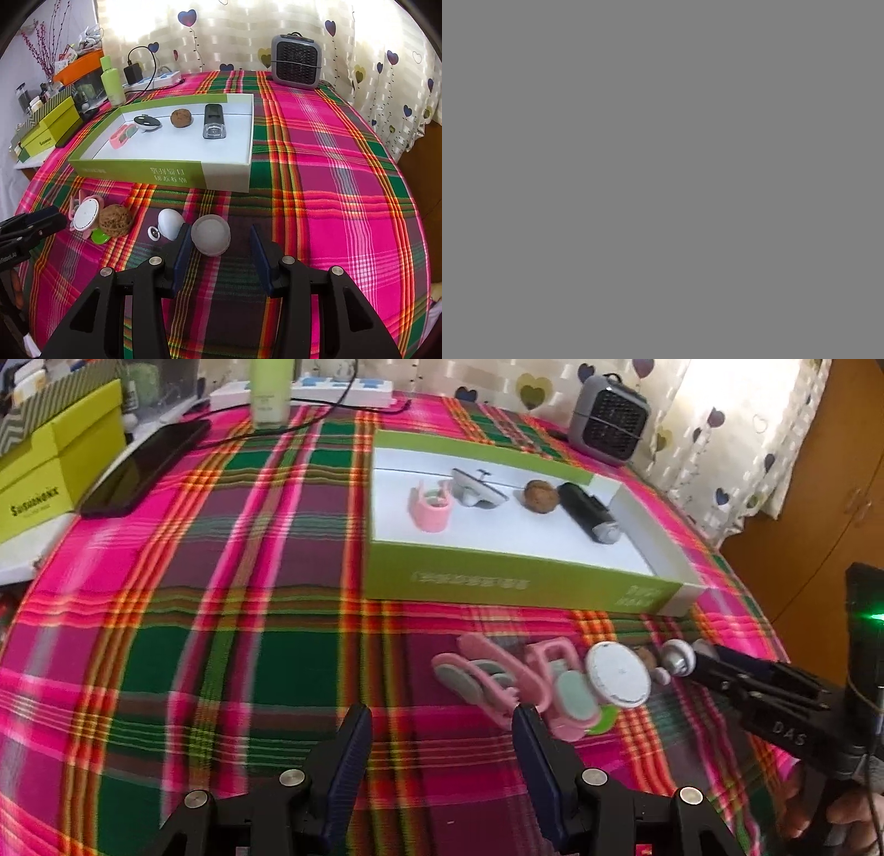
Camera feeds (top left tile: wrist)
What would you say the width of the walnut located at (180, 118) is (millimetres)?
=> The walnut located at (180, 118): about 30 millimetres.
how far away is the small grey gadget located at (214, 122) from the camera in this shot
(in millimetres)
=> Roughly 192 millimetres.
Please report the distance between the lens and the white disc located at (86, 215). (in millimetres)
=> 112 millimetres from the camera.
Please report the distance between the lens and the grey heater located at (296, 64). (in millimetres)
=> 275 millimetres or so.
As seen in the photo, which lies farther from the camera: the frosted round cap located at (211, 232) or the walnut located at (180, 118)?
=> The walnut sits farther back.
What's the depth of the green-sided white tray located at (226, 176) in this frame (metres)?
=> 0.136 metres, roughly.
